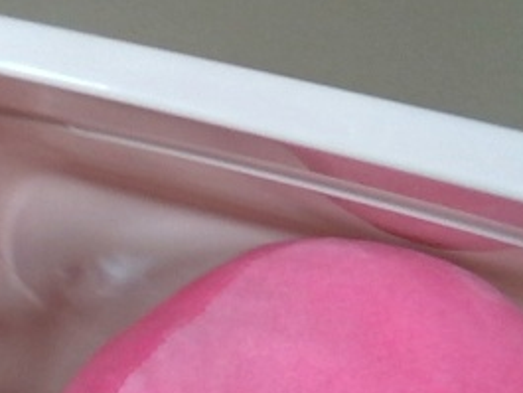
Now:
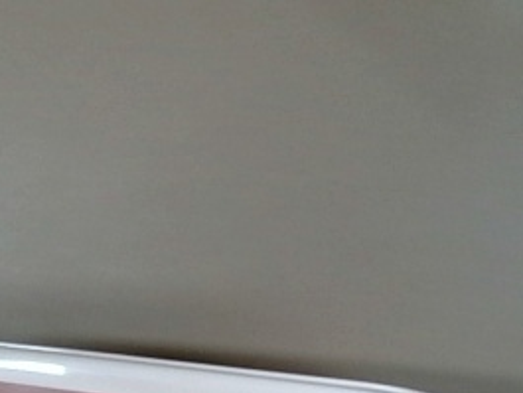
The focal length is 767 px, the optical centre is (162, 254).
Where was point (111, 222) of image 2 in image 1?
[326, 23]
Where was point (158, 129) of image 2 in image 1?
out of view
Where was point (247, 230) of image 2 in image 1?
out of view
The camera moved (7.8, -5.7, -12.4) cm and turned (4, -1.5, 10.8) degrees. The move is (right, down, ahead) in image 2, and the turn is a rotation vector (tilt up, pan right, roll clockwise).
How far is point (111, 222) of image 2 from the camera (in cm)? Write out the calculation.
In image 1: (326, 23)
Lens distortion: small
Without the rotation = (326, 23) rotated by (-4, 1.5, -10.8) degrees = (303, 51)
Shift in x = 303 - 111 = 192 px
Pixels from centre = 303 - 162 = 141 px
Depth = (focal length * move right - pixels from centre * move ahead) / shift = (767 * 7.8 - 141 * (-12.4)) / 192 = (5982.6 - (-1748.4)) / 192 = 7731 / 192 = 40.3 cm
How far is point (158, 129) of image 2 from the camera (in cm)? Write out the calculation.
In image 1: out of view, so can't triangulate
Depth ~ 39.5 cm
